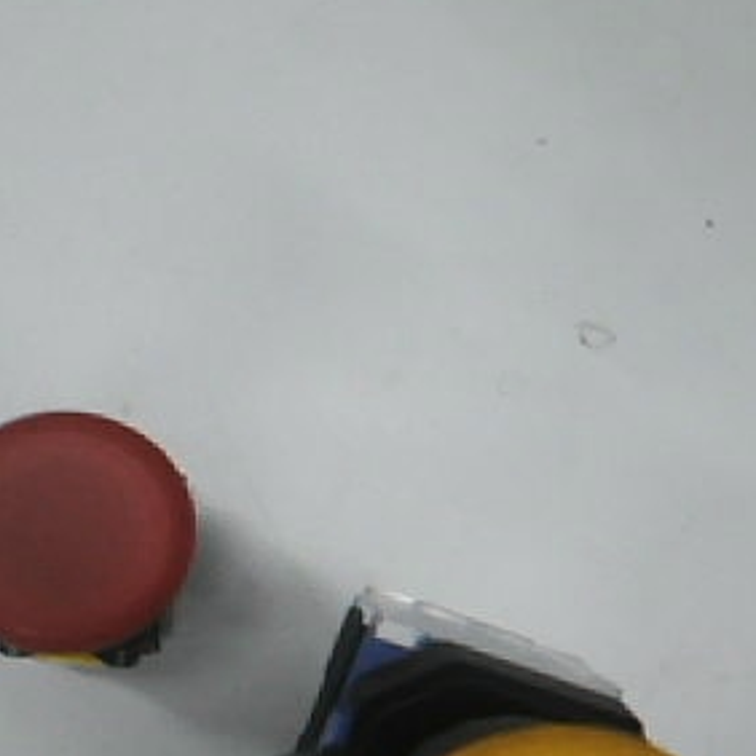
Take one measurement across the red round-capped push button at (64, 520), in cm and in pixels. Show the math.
True size ≈ 3.8 cm
Edges: (50, 657), (75, 414)
Size in pixels = √((75 - 50)² + (657 - 414)²) = 244 px
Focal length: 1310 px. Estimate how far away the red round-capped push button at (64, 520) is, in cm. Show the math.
Distance = focal length × true size / size in pixels = 1310 × 3.8 / 244 = 20.4 cm
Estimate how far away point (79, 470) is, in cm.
20.5
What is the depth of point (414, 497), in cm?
29.4
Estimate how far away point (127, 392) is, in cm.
28.0
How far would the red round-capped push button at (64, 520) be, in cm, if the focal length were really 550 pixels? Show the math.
Distance = focal length × true size / size in pixels = 550 × 3.8 / 244 = 8.6 cm
